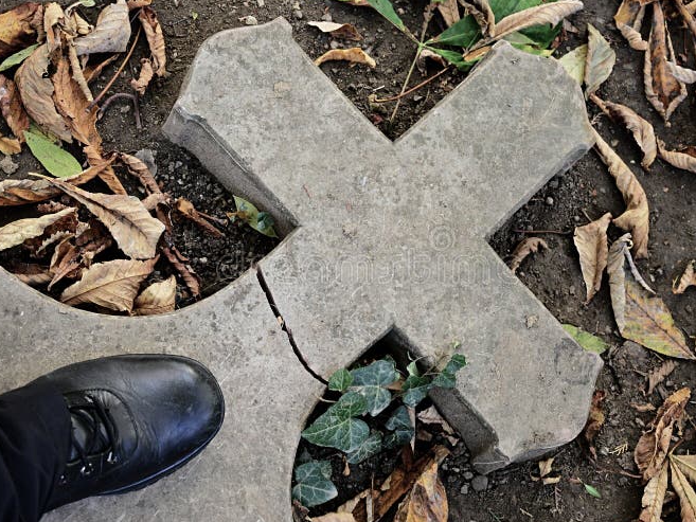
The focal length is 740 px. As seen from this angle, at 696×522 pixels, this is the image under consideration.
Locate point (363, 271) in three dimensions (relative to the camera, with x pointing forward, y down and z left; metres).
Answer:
(2.14, 0.03, -0.05)

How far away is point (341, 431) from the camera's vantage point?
2026 millimetres

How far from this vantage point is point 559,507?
2.30 metres

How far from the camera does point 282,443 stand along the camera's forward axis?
202 cm

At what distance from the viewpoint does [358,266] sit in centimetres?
214

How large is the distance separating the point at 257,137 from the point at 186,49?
20.5 inches

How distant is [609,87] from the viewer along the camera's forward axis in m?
2.67

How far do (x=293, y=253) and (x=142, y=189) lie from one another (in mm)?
566

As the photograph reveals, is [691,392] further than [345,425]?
Yes

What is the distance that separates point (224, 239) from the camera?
2338 mm

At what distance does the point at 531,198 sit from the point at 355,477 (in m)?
1.07

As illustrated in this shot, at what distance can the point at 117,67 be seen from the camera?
7.93 feet

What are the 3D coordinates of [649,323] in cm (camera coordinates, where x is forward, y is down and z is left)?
(247, 21, -102)

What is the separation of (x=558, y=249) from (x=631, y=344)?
397mm

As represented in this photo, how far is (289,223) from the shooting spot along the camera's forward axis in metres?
2.20

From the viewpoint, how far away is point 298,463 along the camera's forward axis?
215 cm

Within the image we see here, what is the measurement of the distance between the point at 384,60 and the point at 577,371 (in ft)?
4.02

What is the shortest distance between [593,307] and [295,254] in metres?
1.05

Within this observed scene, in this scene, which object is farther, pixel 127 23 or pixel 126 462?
pixel 127 23

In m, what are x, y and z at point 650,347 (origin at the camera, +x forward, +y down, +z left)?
(2.45, 0.29, -1.01)
